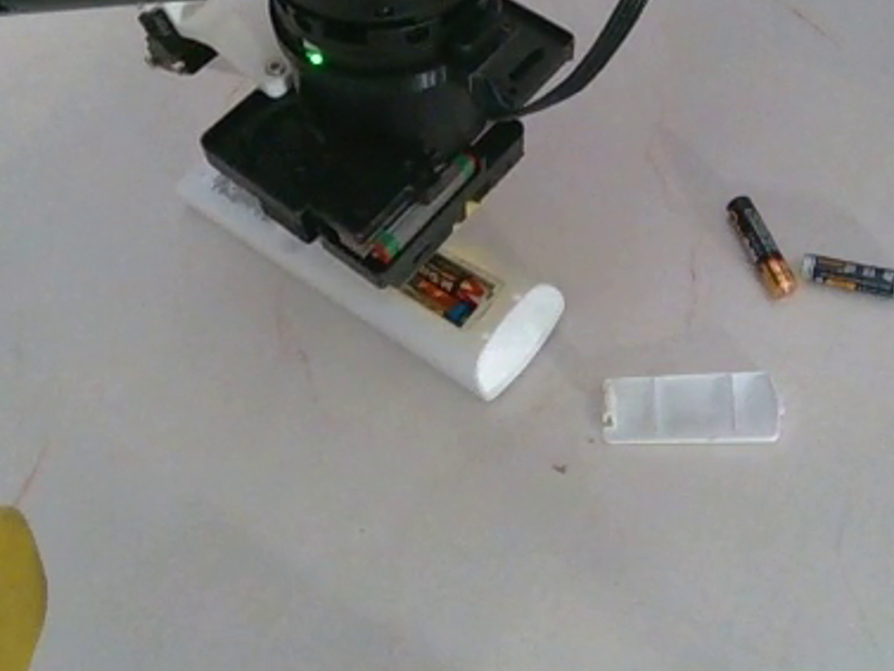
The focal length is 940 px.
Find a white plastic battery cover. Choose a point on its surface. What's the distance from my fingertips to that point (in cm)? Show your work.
Where the fingertips would meet: at (505, 551), depth ≈ 9.4 cm
White plastic battery cover: at (722, 406), depth ≈ 32.3 cm
Forward = object depth - fingertip depth = 32.3 - 9.4 = 22.9 cm
Right of the fingertips ≈ 7.9 cm
Down from the fingertips ≈ 3.5 cm
Straight-line distance = √(forward² + right² + down²) = √(22.9² + 7.9² + 3.5²) = 24.5 cm
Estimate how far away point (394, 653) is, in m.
0.296
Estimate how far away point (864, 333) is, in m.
0.330
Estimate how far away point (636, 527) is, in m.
0.305
